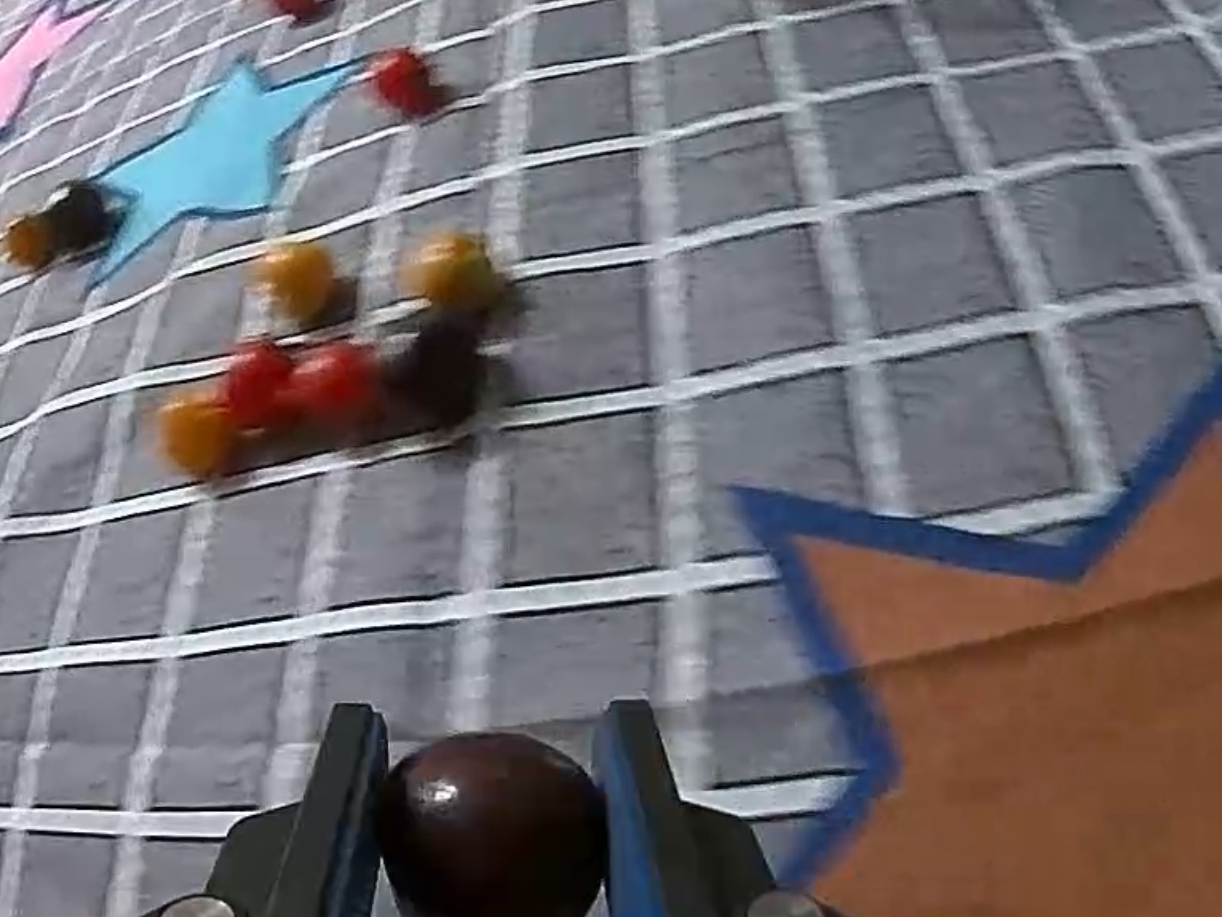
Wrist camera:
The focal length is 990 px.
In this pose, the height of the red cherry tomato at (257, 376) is 1.8 cm.
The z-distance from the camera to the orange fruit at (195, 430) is 23.4 cm.
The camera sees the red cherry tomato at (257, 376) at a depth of 23.0 cm.
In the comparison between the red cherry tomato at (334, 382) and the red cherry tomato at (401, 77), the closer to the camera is the red cherry tomato at (334, 382).
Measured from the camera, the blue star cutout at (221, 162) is 33.4 cm away.
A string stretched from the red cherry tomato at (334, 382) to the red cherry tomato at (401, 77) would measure 12.4 cm.
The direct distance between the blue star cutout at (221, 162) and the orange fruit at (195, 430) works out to 14.6 cm.
